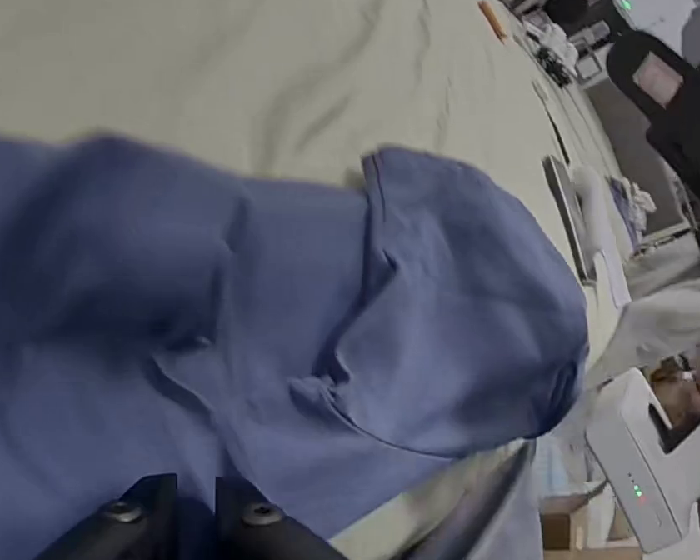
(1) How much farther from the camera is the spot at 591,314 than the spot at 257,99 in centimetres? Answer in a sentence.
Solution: Compared with the spot at 257,99, the spot at 591,314 is farther from the lens by 36.3 cm.
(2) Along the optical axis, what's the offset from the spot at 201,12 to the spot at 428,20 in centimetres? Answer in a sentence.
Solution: Compared with the spot at 201,12, the spot at 428,20 is farther from the lens by 24.9 cm.
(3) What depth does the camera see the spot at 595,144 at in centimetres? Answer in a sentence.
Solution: The spot at 595,144 appears at a camera distance of 226.2 cm.
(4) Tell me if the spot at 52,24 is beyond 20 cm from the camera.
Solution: no
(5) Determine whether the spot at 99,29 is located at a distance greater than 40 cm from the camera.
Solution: no
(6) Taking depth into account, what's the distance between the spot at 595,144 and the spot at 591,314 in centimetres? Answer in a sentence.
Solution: The direct distance between the spot at 595,144 and the spot at 591,314 works out to 209.8 cm.
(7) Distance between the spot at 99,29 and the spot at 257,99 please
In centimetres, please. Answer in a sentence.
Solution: Measured point to point, the spot at 99,29 and the spot at 257,99 are 7.8 cm apart.
